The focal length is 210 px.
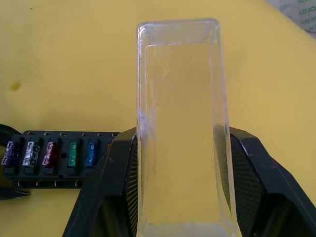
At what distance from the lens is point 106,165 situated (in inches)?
2.59

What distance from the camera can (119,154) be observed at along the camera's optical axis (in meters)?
0.069

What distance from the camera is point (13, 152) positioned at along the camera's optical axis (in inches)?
6.54

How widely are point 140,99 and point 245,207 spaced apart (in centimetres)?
6.2

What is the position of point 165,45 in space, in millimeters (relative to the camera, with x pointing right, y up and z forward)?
(4, 37, 100)

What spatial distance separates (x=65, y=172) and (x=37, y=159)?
0.090 ft

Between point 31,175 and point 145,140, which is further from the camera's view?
point 31,175

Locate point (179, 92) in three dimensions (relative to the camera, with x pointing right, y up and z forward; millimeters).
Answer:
(10, 12, 94)

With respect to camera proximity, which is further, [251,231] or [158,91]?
[158,91]

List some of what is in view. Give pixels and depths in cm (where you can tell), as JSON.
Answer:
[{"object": "clear cover", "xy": [182, 127]}, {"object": "fuse box", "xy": [57, 155], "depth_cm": 16.8}]

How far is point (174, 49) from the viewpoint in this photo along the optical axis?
99mm

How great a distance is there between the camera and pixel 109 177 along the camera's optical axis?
0.062 metres

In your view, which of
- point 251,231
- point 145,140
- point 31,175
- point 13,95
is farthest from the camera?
point 13,95

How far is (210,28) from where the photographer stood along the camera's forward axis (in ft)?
0.321

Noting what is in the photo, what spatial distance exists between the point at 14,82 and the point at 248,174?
0.251 metres

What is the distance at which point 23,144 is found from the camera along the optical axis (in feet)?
0.565

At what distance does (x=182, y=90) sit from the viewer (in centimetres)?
9.5

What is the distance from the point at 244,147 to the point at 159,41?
0.065m
